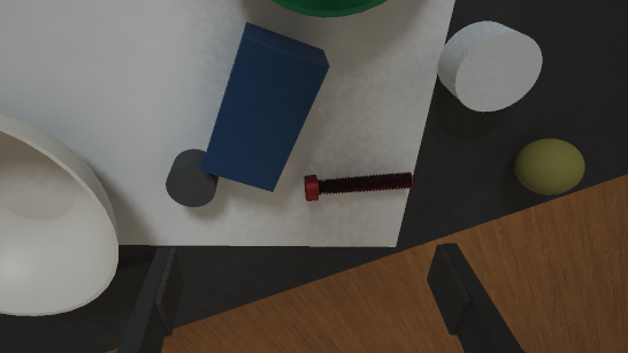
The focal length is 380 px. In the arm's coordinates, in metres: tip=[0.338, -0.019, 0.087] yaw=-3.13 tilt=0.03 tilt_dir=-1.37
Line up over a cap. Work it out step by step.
Cap: pixel (191, 179)
Going straight down, the gripper lands at: (291, 124)
Error right in the picture ~ -0.068 m
Error up in the picture ~ -0.028 m
Picture right, in the arm's axes = (cos(yaw), sin(yaw)) = (cos(-3.13), sin(-3.13)) = (-1.000, -0.012)
Picture up, in the arm's axes = (-sin(yaw), cos(yaw)) = (0.012, -1.000)
Move = error right * picture right + error up * picture up = -0.068 * (-1.000, -0.012) + (-0.028) * (0.012, -1.000) = (0.068, 0.029) m
New position = tip + move = (0.338, -0.019) + (0.068, 0.029) = (0.406, 0.010) m
Distance to move = sqrt(0.068**2 + 0.029**2) = 0.074 m
Lined up before the move (within 0.02 m)? 0.074 >= 0.02, so no
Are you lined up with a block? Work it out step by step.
Block: pixel (263, 107)
Going straight down, the gripper lands at: (291, 124)
Error right in the picture ~ -0.017 m
Error up in the picture ~ 0.027 m
Picture right, in the arm's axes = (cos(yaw), sin(yaw)) = (cos(-3.13), sin(-3.13)) = (-1.000, -0.012)
Picture up, in the arm's axes = (-sin(yaw), cos(yaw)) = (0.012, -1.000)
Move = error right * picture right + error up * picture up = -0.017 * (-1.000, -0.012) + 0.027 * (0.012, -1.000) = (0.017, -0.027) m
New position = tip + move = (0.338, -0.019) + (0.017, -0.027) = (0.355, -0.046) m
Distance to move = sqrt(0.017**2 + (-0.027)**2) = 0.032 m
Lined up (within 0.02 m)? 0.032 >= 0.02, so no
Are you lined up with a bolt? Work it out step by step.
Bolt: pixel (355, 184)
Going straight down, the gripper lands at: (291, 124)
Error right in the picture ~ 0.045 m
Error up in the picture ~ -0.042 m
Picture right, in the arm's axes = (cos(yaw), sin(yaw)) = (cos(-3.13), sin(-3.13)) = (-1.000, -0.012)
Picture up, in the arm's axes = (-sin(yaw), cos(yaw)) = (0.012, -1.000)
Move = error right * picture right + error up * picture up = 0.045 * (-1.000, -0.012) + (-0.042) * (0.012, -1.000) = (-0.046, 0.041) m
New position = tip + move = (0.338, -0.019) + (-0.046, 0.041) = (0.292, 0.022) m
Distance to move = sqrt((-0.046)**2 + 0.041**2) = 0.062 m
Lined up (within 0.02 m)? 0.062 >= 0.02, so no
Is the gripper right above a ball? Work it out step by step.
Ball: pixel (549, 166)
Going straight down, the gripper lands at: (291, 124)
Error right in the picture ~ 0.156 m
Error up in the picture ~ -0.017 m
Picture right, in the arm's axes = (cos(yaw), sin(yaw)) = (cos(-3.13), sin(-3.13)) = (-1.000, -0.012)
Picture up, in the arm's axes = (-sin(yaw), cos(yaw)) = (0.012, -1.000)
Move = error right * picture right + error up * picture up = 0.156 * (-1.000, -0.012) + (-0.017) * (0.012, -1.000) = (-0.156, 0.015) m
New position = tip + move = (0.338, -0.019) + (-0.156, 0.015) = (0.182, -0.004) m
Distance to move = sqrt((-0.156)**2 + 0.015**2) = 0.157 m
Lined up (within 0.02 m)? 0.157 >= 0.02, so no
